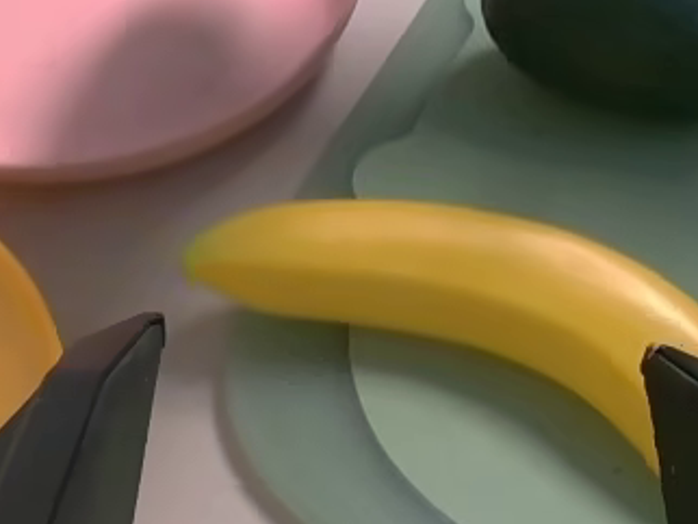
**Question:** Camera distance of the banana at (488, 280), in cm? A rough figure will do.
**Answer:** The camera sees the banana at (488, 280) at a depth of 21 centimeters.

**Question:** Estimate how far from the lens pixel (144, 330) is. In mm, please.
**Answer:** Along the camera's viewing axis, pixel (144, 330) is 117 millimeters out.

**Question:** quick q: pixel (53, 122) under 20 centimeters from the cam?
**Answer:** no

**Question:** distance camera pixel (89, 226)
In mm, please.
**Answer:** The distance from the camera to pixel (89, 226) is 267 millimeters.

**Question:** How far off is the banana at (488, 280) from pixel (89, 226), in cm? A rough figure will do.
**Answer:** The distance separating pixel (89, 226) and the banana at (488, 280) is roughly 13 centimeters.

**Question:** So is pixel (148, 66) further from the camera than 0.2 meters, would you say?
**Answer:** yes

